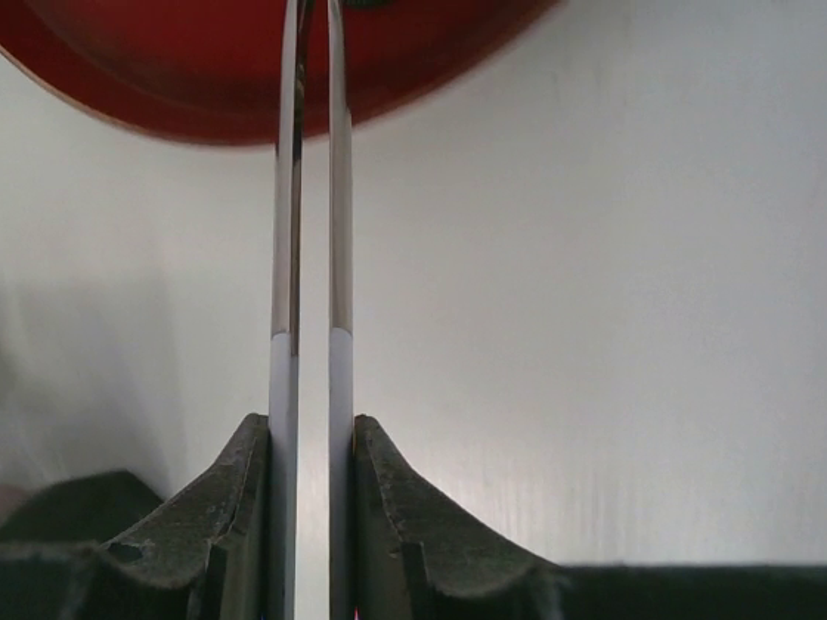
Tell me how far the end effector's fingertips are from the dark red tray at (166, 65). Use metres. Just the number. 0.168
